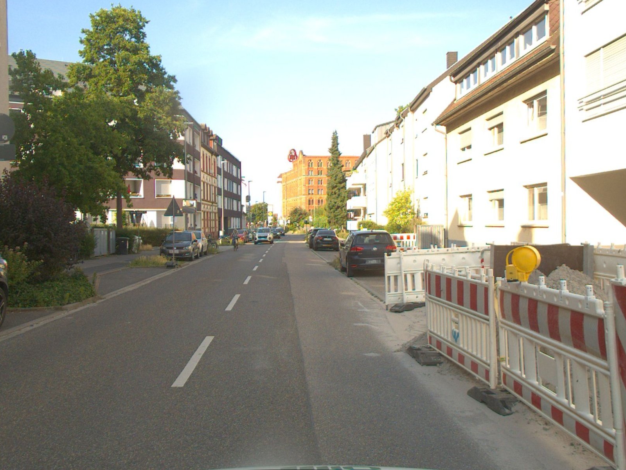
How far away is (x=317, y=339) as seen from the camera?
898 cm

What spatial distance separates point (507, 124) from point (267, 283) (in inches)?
428

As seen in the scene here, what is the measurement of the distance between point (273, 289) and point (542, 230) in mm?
9271

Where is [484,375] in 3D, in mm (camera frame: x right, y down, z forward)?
(1668, 1299, 6217)

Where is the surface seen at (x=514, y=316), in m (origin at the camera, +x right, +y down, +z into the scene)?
(1.79, 0.69, 5.68)

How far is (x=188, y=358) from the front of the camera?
25.0 feet

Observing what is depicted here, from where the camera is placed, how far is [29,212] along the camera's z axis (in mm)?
14006

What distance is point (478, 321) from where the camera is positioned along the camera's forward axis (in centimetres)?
639

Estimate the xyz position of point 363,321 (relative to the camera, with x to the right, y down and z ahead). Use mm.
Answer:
(861, 1403, 10801)

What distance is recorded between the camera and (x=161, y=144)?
44.1 metres

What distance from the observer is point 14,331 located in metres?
9.93

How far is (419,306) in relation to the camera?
12.1 m

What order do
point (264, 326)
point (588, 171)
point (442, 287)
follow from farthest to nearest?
point (588, 171)
point (264, 326)
point (442, 287)

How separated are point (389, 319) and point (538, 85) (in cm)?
1254

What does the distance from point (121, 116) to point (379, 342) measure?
105ft

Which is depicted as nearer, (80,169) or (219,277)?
(219,277)

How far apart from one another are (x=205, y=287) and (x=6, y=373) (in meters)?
9.99

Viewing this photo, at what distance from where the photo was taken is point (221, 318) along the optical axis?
36.2ft

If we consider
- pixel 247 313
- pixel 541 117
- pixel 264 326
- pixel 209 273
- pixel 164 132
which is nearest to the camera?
pixel 264 326

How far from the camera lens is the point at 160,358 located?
762 centimetres

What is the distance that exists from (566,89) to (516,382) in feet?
46.6

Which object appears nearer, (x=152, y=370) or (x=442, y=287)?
(x=152, y=370)

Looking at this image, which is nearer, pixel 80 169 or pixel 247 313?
pixel 247 313
